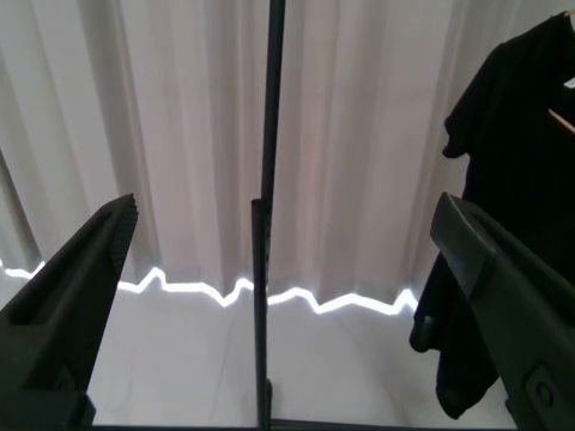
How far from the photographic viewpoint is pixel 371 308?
4.500 ft

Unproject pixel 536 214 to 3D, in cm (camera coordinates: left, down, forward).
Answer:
(-39.6, -0.1, 65.1)

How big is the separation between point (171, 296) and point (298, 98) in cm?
81.9

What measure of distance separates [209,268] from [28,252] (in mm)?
681

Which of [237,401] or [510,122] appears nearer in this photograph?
[510,122]

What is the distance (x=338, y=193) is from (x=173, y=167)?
0.490 m

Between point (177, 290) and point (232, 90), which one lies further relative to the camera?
point (177, 290)

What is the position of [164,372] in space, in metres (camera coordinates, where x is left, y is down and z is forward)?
(0.370, 0.475, 1.129)

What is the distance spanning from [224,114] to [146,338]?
0.757 meters

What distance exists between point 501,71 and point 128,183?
0.990 m

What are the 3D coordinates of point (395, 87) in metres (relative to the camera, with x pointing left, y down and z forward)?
(-0.261, -0.310, 0.962)

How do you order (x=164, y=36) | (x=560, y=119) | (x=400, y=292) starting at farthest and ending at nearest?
(x=400, y=292)
(x=164, y=36)
(x=560, y=119)

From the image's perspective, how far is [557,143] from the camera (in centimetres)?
60.1

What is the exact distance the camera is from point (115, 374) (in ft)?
3.655

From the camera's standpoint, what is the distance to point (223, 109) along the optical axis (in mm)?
1025

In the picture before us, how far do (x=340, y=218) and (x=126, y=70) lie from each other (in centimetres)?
72.6

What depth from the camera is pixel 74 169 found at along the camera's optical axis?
3.716ft

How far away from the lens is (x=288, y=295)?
54.47 inches

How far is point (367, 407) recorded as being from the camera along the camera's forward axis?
1104mm

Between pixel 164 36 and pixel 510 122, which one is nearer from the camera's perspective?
pixel 510 122

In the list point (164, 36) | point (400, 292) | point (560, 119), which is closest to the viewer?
point (560, 119)

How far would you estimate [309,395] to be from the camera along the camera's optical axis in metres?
1.114

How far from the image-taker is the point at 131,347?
118.7cm
